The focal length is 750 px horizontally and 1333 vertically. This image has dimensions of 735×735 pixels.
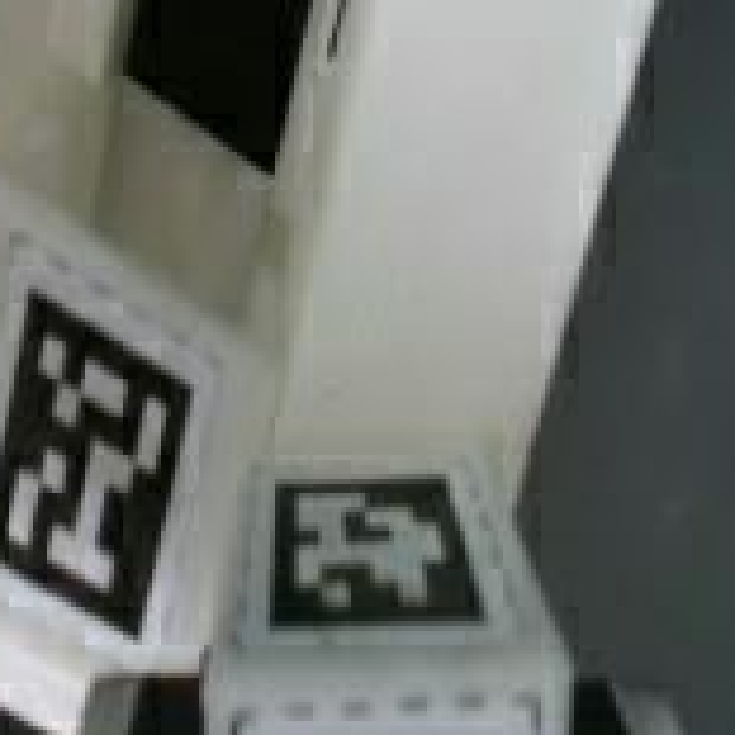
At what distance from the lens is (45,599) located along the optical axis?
9.1 cm

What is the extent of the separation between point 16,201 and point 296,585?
43 millimetres

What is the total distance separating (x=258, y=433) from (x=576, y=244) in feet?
0.131

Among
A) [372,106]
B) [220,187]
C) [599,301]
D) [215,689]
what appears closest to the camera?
[215,689]

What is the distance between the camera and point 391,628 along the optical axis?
64mm

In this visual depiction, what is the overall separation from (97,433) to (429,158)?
44mm

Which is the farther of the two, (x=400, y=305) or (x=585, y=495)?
(x=585, y=495)

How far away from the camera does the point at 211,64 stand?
0.590ft

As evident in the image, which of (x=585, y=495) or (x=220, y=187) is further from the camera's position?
(x=585, y=495)

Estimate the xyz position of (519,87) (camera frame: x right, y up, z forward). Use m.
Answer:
(0.017, 0.018, 0.086)

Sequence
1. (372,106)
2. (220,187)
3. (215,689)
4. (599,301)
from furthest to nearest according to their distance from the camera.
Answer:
(599,301) > (220,187) > (372,106) > (215,689)

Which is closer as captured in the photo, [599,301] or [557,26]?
[557,26]

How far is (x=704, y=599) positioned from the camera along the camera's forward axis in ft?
0.723

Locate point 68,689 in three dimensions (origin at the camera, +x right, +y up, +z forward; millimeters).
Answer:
(-38, -23, 93)

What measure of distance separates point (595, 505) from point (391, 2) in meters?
0.148

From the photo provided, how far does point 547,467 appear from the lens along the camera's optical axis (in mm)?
207

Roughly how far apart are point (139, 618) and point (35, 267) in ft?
0.090

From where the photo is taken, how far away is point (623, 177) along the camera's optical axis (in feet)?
0.655

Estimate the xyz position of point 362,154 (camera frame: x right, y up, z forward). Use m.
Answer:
(-0.001, 0.014, 0.086)

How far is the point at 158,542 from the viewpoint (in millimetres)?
91

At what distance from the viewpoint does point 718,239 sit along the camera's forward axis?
206mm

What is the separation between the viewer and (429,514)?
0.251 ft

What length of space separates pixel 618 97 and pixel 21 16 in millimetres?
75
